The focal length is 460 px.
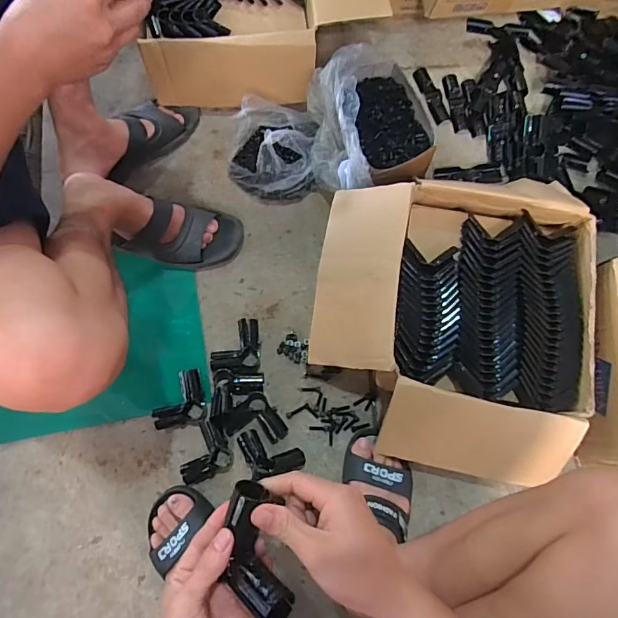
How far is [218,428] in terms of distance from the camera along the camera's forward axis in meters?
0.714

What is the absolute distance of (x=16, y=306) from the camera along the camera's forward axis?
0.391m

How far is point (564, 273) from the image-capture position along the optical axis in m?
0.720

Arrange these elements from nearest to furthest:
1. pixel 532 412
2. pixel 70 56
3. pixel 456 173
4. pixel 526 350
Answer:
pixel 70 56
pixel 532 412
pixel 526 350
pixel 456 173

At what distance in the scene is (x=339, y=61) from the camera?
79.3 cm

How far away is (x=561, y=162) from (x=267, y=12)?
0.628m

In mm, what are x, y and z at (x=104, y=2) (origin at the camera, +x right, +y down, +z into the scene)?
(-192, -288, 420)

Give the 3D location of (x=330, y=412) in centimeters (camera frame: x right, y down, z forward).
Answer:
(3.4, 17.0, 75.0)

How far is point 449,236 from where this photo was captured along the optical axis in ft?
2.462

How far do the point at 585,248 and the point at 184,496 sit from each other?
71.4 centimetres

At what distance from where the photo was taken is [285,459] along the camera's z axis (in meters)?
0.694

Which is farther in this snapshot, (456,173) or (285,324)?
(456,173)

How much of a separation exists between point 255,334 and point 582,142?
701 millimetres

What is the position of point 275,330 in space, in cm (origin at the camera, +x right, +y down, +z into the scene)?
(-5.8, 3.7, 78.6)

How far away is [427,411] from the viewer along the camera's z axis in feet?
2.109

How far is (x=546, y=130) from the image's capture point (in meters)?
0.867

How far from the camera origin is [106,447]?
0.722 meters

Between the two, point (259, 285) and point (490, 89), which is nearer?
point (259, 285)

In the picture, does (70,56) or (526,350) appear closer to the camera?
(70,56)

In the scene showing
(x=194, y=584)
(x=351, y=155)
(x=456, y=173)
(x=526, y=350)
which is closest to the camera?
(x=194, y=584)

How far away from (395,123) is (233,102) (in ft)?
1.012

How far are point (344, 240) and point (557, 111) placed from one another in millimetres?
503

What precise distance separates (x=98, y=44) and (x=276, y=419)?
1.783ft
